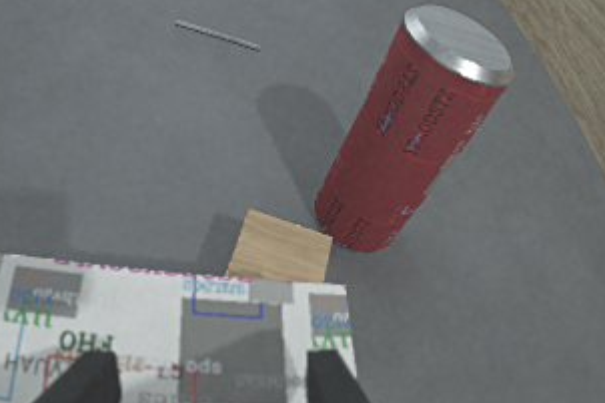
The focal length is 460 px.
the can @ (411, 125) sideways distance from gripper (m; positive means left): -0.08
closer object to fingertips the cube @ (279, 251) vs the driver bit @ (217, 35): cube
required lateral move for the point at (491, 137): right
wrist-cam vertical offset from the gripper's centerline to the can @ (411, 125) (m; positive means up): 0.05
the can @ (411, 125) ahead of fingertips along the gripper's pointing direction (m): 0.09
sideways and up-down end effector shift to the point at (315, 319) (m; positive means left and up): -0.03, 0.00
the point at (491, 137) vert. offset from the tool axis, wrist cam (m; count up as positive): 0.05
